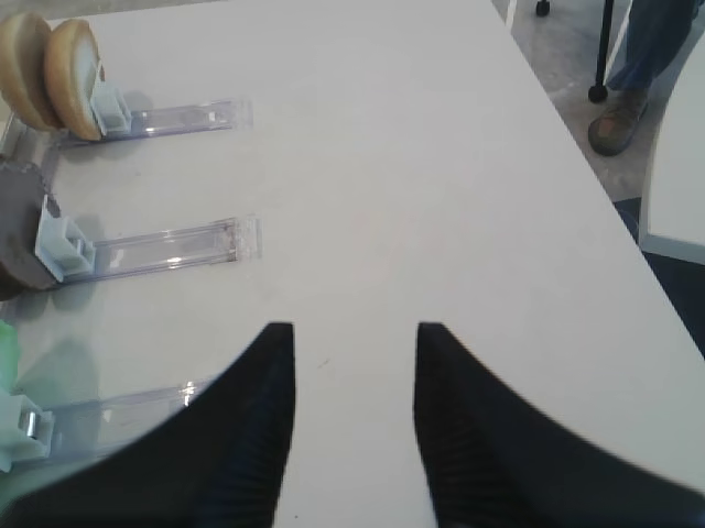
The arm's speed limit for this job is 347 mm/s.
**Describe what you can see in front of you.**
I'm looking down at a white table with three clear plastic dispenser tracks along its left side, holding bun-like pieces, dark brown patty-like discs and something green. My two dark gripper fingers show at the bottom edge. At the top right, a person's leg in jeans and a brown shoe can be seen beside another white surface.

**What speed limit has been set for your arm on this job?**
347 mm/s

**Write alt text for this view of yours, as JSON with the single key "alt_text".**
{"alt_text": "A robot gripper above a white table with clear plastic tracks holding burger-like ingredients on the left."}

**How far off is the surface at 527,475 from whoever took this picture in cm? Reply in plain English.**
Looks like 6.2 centimetres.

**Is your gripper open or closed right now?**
My gripper is open, with a clear gap between its two fingers.

